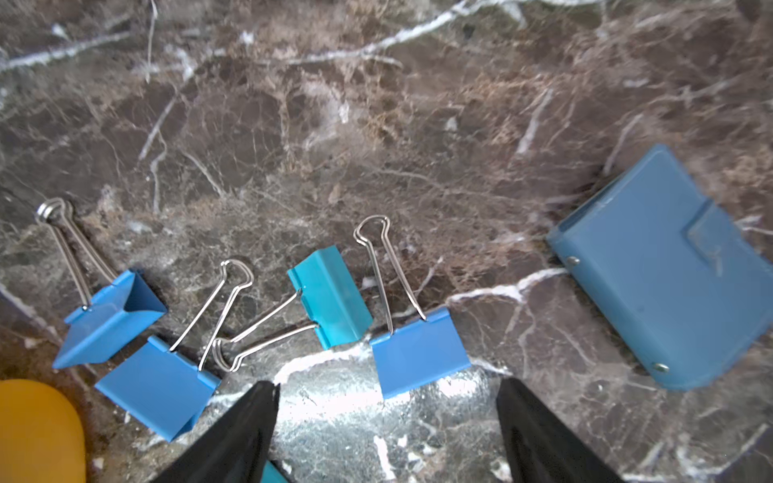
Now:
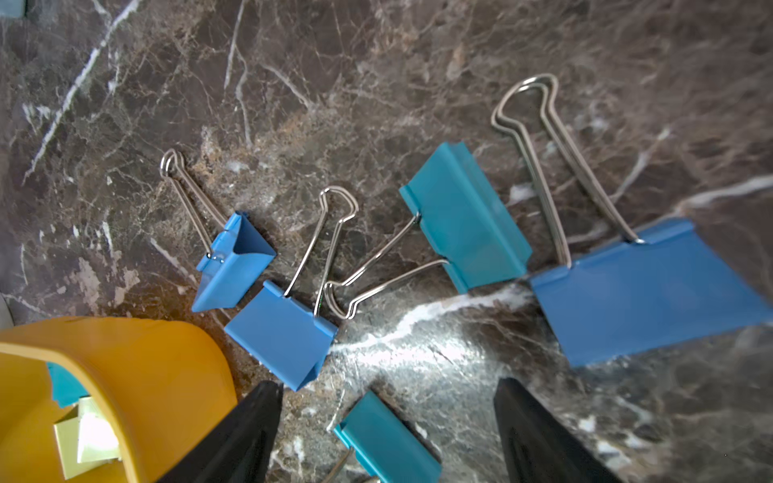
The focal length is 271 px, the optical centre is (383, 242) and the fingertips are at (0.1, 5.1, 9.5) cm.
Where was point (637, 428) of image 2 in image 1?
[429, 439]
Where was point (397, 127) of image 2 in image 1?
[291, 225]
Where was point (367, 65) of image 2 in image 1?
[274, 178]
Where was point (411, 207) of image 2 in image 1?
[294, 284]
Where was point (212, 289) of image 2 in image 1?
[87, 344]
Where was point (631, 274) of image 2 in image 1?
[421, 339]
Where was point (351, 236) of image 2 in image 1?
[244, 300]
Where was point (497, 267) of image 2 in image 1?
[346, 333]
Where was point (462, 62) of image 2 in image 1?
[339, 194]
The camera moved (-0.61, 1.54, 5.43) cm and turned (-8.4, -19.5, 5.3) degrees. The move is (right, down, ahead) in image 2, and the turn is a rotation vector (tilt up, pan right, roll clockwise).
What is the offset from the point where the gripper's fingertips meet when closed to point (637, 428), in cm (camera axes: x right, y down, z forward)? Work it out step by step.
Match in image 1: (429, 439)
Lens distortion: small
Without the rotation = (429, 439) rotated by (8.4, 19.5, -5.3) degrees = (542, 395)
Shift in x = 542 - 637 = -95 px
Pixels from centre = 542 - 383 = 159 px
Depth = (focal length * move right - pixels from centre * move ahead) / shift = (271 * (-0.61) - 159 * 5.43) / (-95) = (-165.31 - 863.37) / (-95) = -1028.68 / (-95) = 10.8 cm
Right of the camera ≈ 10.2 cm
Down from the camera ≈ 6.9 cm
Offset = (right, down, depth) - fingertips = (10.2, 6.9, 10.8) - (0.1, 5.1, 9.5) = (10.1, 1.8, 1.3) cm
If I closed now, would that point be between the fingertips? no
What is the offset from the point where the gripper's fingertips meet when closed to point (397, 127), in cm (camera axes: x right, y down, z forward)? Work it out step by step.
Match in image 1: (291, 225)
Lens distortion: small, but non-square pixels can throw off triangulation
Estimated depth ≈ 12.2 cm
Right of the camera ≈ 0.6 cm
Down from the camera ≈ -4.8 cm
Offset = (right, down, depth) - fingertips = (0.6, -4.8, 12.2) - (0.1, 5.1, 9.5) = (0.5, -9.9, 2.7) cm
If I closed now, would that point be between the fingertips? no
